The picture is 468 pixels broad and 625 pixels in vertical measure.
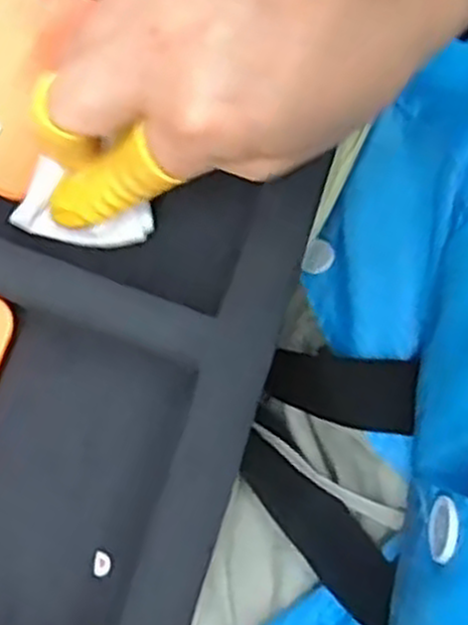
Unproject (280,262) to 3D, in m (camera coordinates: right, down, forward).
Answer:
(0.015, -0.017, 0.258)

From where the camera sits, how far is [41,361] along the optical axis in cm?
25.6

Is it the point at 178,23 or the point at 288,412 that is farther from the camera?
the point at 288,412

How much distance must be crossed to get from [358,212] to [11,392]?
0.224 meters

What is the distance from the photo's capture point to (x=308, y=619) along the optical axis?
1.325ft

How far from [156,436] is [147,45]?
125 mm

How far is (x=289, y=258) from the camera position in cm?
25.9

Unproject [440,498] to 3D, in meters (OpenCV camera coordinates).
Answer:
(0.067, 0.059, 0.283)

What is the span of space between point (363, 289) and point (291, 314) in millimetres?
67

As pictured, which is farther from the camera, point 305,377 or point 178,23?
point 305,377

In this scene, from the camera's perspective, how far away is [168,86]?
7.74 inches

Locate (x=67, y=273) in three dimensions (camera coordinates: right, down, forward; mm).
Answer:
(-51, -12, 242)

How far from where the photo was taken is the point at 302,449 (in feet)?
1.378

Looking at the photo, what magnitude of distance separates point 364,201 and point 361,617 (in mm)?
191

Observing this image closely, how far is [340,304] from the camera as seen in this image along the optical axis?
1.320ft

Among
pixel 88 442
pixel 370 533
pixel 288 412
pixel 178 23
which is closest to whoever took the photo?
pixel 178 23

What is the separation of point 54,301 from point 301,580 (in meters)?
0.228

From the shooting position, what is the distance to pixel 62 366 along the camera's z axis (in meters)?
0.256

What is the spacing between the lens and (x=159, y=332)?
0.806 ft

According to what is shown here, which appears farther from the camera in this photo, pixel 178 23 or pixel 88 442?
pixel 88 442

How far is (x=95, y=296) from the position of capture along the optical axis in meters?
0.243

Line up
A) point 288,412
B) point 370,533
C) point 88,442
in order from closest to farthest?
1. point 88,442
2. point 370,533
3. point 288,412
